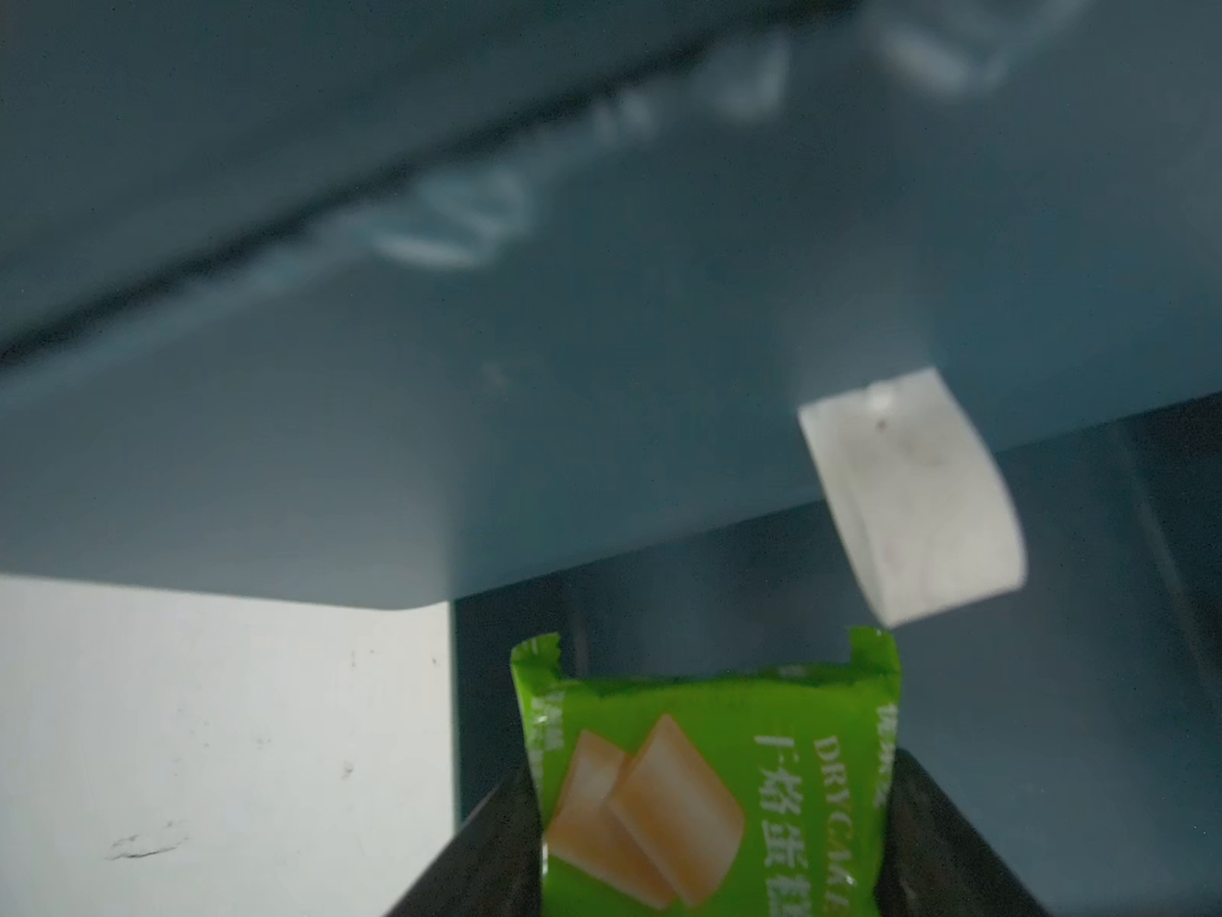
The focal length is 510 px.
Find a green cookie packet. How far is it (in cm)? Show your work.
Location: (710, 788)
Endpoints: (531, 772), (890, 772)
Apparent size = 890 - 531 = 359 px
Physical size ~ 4.9 cm
Distance from the camera = focal length * physical size / apparent size = 510 * 4.9 / 359 = 7.0 cm
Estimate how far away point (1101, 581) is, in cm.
14.6
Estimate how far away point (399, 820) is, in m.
0.178
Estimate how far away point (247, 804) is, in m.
0.192
